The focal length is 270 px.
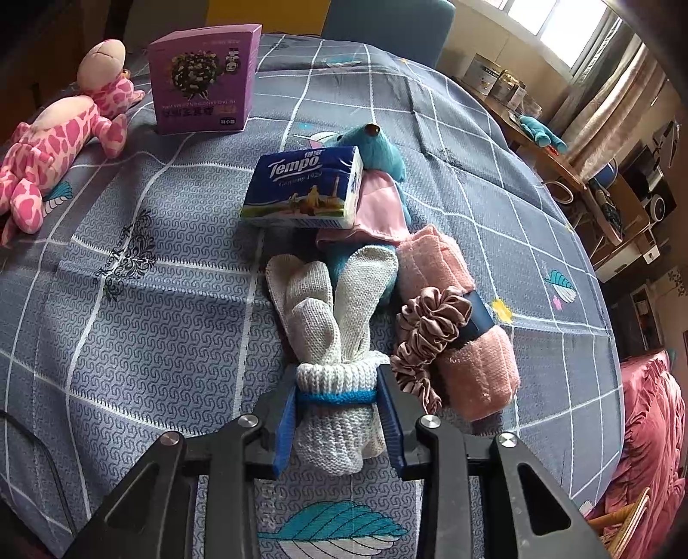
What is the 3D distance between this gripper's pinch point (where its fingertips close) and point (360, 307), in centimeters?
3.5

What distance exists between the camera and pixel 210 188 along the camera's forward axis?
0.183 m

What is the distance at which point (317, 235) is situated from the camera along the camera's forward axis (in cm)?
17.4

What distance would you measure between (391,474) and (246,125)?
336 mm

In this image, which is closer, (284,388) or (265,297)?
(284,388)

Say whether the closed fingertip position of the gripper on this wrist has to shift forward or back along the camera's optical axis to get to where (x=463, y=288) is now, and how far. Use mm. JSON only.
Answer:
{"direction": "forward", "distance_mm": 19}

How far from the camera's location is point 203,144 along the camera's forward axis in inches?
7.95

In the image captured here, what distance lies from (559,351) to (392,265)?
0.224 meters

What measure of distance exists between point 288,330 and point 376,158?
0.430 ft

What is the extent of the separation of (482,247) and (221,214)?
24.0 cm

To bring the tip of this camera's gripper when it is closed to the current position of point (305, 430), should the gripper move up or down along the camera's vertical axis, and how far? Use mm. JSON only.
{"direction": "down", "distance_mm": 19}

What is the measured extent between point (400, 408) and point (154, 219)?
19.6 centimetres

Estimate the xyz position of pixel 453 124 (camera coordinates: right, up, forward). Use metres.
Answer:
(0.186, 0.284, 0.326)

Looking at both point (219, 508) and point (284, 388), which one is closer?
point (219, 508)

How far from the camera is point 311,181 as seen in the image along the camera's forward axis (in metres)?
0.146

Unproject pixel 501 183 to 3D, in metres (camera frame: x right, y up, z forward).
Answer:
(0.248, 0.178, 0.317)

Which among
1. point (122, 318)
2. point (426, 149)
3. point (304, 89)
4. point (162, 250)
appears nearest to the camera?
point (122, 318)

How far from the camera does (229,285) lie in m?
0.154

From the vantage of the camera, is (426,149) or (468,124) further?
(468,124)

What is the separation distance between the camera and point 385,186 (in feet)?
0.576

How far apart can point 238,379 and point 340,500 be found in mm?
87

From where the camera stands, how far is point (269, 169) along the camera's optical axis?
0.160 meters

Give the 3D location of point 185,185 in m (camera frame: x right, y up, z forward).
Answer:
(-0.126, 0.094, 0.177)

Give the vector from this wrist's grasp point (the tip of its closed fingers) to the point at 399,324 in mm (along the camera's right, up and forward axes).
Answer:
(36, 22, 26)

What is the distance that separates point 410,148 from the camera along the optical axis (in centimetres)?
28.0

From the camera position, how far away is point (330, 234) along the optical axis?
0.551 ft

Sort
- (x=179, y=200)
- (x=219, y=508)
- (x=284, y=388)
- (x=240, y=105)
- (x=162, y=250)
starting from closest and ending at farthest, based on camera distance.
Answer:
(x=219, y=508), (x=284, y=388), (x=162, y=250), (x=179, y=200), (x=240, y=105)
